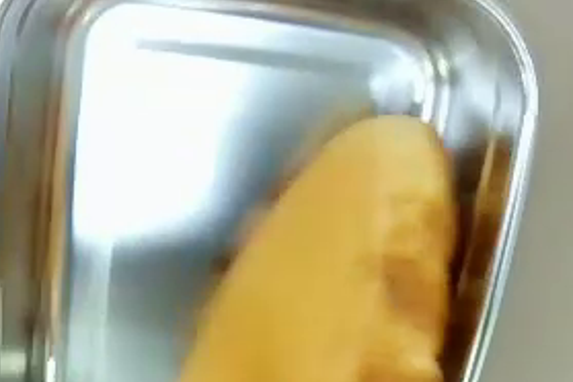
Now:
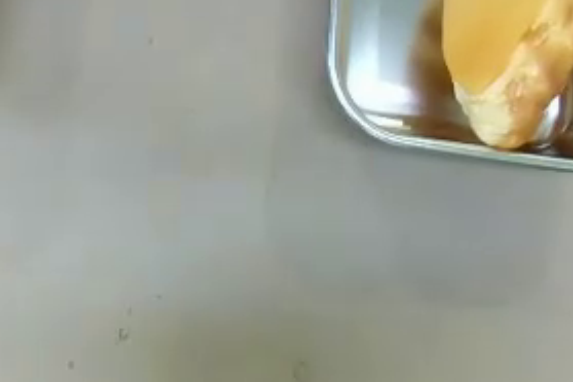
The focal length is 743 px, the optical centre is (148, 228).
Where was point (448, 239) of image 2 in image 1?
out of view
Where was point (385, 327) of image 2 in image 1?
out of view
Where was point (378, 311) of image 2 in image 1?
out of view
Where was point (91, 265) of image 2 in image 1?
out of view
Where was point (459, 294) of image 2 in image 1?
out of view
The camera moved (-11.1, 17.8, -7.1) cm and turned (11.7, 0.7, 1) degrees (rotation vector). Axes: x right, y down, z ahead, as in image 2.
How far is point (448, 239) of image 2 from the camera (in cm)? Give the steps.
Match in image 1: out of view, so can't triangulate
Depth by eye ≈ 29.7 cm
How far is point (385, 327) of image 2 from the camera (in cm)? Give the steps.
Match in image 1: out of view, so can't triangulate
Depth by eye ≈ 30.2 cm
